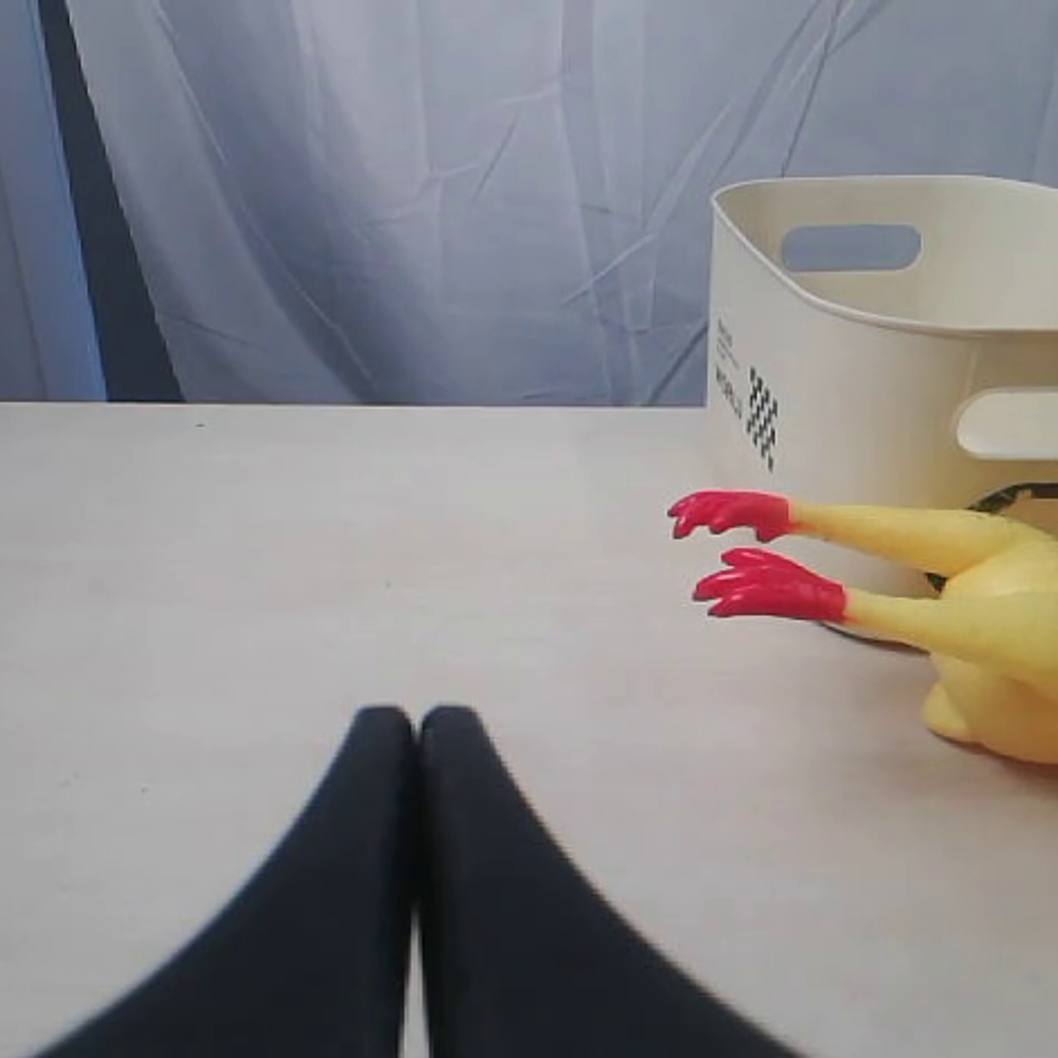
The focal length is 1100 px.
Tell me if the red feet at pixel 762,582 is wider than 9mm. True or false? True.
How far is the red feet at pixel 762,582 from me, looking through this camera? Roughly 353mm.
